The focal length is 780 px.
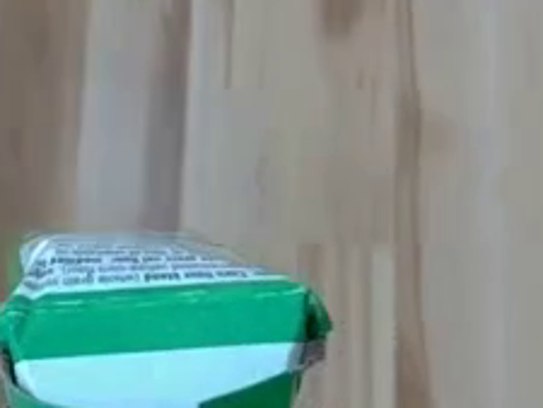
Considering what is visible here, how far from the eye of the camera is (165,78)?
1.117ft

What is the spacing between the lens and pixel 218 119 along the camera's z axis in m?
0.34

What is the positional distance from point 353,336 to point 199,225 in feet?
0.25

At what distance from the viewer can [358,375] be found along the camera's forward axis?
32.3 cm

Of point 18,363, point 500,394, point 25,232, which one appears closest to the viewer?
point 18,363

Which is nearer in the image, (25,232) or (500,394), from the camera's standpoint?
(25,232)

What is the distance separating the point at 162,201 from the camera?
1.065 ft

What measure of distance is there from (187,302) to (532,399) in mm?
291

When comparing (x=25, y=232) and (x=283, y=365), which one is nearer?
(x=283, y=365)

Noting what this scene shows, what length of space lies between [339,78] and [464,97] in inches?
2.14

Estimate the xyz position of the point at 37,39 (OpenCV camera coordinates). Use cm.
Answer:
(-10.0, -7.1, 33.2)

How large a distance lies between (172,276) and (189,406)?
0.60 inches

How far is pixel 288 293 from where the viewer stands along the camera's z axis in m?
0.08

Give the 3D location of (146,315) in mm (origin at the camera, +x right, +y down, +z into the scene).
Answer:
(-12, 11, 76)

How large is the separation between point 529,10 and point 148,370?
1.148 ft

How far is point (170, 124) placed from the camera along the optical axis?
0.34 meters

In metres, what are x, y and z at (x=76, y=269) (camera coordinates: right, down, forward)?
(-0.022, 0.007, 0.086)

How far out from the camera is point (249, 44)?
35.4cm

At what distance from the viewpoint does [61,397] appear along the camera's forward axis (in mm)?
72

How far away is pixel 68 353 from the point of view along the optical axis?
0.241 ft

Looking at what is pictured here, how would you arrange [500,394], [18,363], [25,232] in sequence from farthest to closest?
1. [500,394]
2. [25,232]
3. [18,363]
